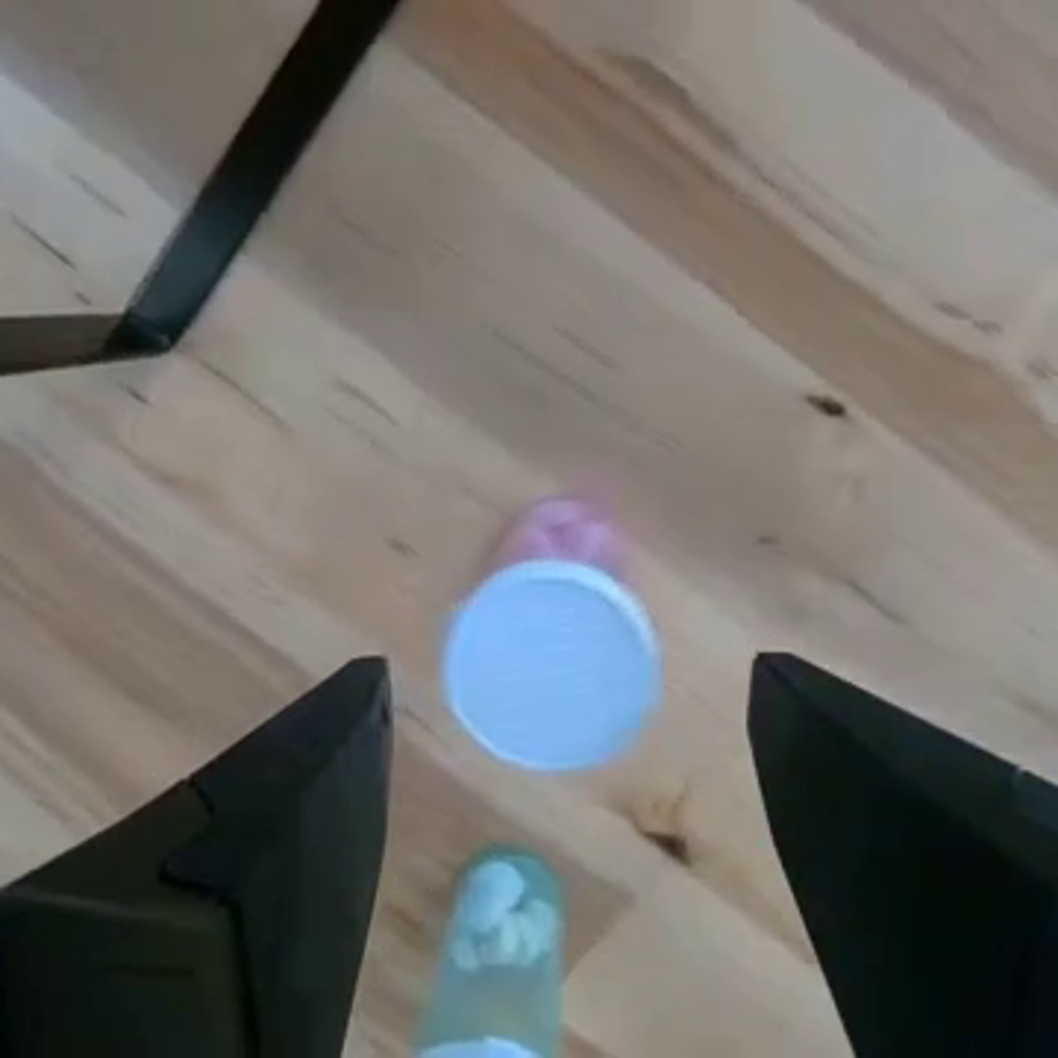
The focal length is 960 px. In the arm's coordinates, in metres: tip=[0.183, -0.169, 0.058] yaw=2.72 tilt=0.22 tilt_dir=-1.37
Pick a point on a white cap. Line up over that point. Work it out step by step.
White cap: at (551, 650)
Going straight down, the gripper lands at: (591, 669)
Offset right in the picture: about -0.005 m
Offset up in the picture: about 0.002 m
Picture right, in the arm's axes = (cos(yaw), sin(yaw)) = (cos(2.72), sin(2.72)) = (-0.912, 0.409)
Picture up, in the arm's axes = (-sin(yaw), cos(yaw)) = (-0.409, -0.912)
Move = offset right * picture right + offset up * picture up = -0.005 * (-0.912, 0.409) + 0.002 * (-0.409, -0.912) = (0.004, -0.004) m
New position = tip + move = (0.183, -0.169) + (0.004, -0.004) = (0.187, -0.173) m
Distance to move = sqrt(0.004^2 + (-0.004)^2) = 0.006 m
Lined up before the move (within 0.02 m)? 0.006 < 0.02, so yes
